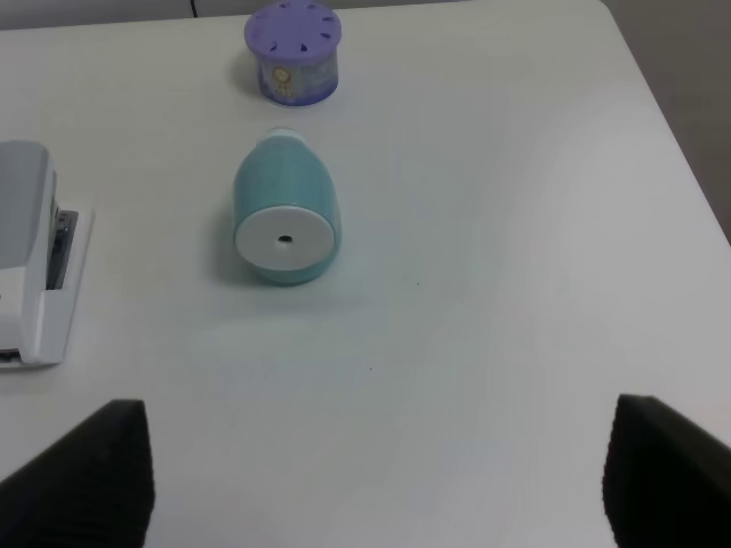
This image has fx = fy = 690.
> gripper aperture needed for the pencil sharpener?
About 0.061 meters.
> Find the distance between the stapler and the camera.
About 0.394 meters.
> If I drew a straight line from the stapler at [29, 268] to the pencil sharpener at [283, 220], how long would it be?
About 0.147 meters.
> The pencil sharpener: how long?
About 0.100 meters.
